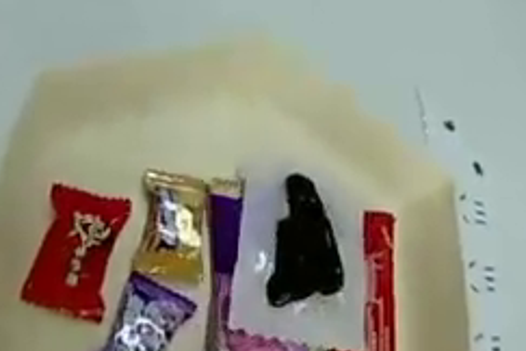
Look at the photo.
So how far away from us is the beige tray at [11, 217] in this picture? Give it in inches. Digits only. 5.8
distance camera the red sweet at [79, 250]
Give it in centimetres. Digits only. 15.0
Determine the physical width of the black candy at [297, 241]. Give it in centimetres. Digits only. 2.3
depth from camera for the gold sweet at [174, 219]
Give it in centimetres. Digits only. 17.3
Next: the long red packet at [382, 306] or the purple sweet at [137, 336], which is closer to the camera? purple sweet
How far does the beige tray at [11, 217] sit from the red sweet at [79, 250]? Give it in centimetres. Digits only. 2.9
